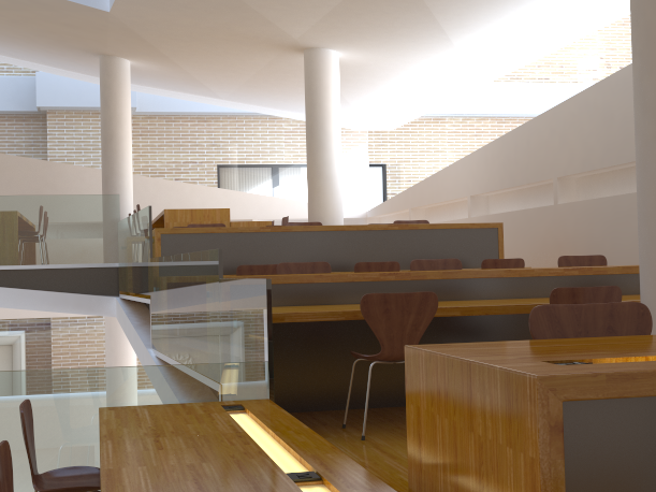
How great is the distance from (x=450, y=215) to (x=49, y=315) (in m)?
6.38

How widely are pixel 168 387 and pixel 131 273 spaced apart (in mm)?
5264

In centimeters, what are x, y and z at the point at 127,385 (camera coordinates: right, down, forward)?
(-90, 62, 422)

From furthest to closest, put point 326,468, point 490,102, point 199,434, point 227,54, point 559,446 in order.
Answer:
point 227,54
point 490,102
point 199,434
point 326,468
point 559,446

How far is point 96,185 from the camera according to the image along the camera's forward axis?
14809 mm

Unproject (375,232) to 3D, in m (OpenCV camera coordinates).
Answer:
(0.42, -0.12, 8.57)

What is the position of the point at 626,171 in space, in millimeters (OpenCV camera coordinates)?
(2649, -664, 8617)

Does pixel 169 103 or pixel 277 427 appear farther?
pixel 169 103

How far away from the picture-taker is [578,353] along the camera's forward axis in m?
2.15

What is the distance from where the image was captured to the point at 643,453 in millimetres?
1806

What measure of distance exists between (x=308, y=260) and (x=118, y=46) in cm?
550

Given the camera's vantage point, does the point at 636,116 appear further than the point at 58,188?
No

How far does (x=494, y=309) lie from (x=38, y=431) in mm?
2329

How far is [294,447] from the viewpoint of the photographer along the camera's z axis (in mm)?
3120

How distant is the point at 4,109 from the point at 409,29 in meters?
7.49

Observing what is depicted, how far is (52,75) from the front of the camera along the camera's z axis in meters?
14.9

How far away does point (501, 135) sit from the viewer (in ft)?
34.9

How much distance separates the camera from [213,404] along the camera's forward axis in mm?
4158

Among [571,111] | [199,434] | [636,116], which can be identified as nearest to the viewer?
[199,434]

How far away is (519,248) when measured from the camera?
10.3 metres

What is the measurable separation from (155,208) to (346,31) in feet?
18.6

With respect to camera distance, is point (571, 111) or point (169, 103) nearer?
point (571, 111)

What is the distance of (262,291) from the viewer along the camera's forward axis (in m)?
4.41
